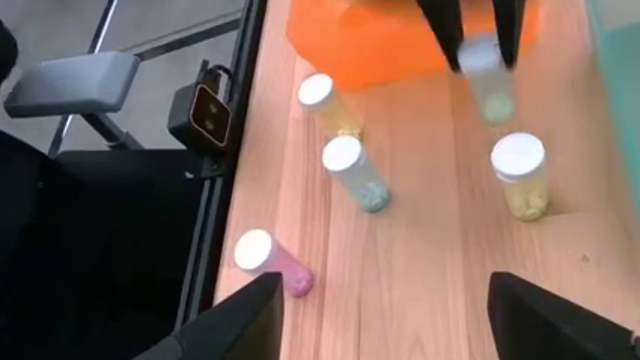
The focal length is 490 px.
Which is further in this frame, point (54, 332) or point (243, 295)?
point (54, 332)

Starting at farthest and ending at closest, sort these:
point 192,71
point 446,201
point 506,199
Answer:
point 192,71 → point 446,201 → point 506,199

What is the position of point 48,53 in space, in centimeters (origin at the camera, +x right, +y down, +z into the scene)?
(-134.1, -62.5, 252.6)

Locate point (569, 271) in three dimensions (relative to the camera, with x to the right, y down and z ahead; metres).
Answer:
(0.142, 0.052, 0.265)

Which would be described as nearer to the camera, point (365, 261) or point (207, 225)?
point (365, 261)

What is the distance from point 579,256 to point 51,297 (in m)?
0.614

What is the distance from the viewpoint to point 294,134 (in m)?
0.420

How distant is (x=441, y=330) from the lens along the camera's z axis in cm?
28.2

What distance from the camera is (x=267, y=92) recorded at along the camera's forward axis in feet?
1.521

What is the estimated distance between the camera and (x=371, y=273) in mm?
321

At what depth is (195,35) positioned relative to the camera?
2094 mm

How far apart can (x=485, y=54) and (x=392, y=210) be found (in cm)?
12.1

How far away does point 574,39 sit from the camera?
13.49 inches

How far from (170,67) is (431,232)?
193.2 cm

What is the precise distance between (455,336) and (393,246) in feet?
0.240

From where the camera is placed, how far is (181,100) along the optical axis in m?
0.415

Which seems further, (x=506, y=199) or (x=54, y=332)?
(x=54, y=332)

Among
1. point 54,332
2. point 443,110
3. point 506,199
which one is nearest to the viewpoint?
point 506,199

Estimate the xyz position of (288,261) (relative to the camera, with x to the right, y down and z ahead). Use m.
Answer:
(-0.020, 0.052, 0.310)

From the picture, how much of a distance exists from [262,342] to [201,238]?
13.25 inches

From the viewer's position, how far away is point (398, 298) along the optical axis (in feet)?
0.997

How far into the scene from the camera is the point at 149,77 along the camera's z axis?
2.081 metres

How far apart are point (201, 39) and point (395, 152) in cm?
186.2
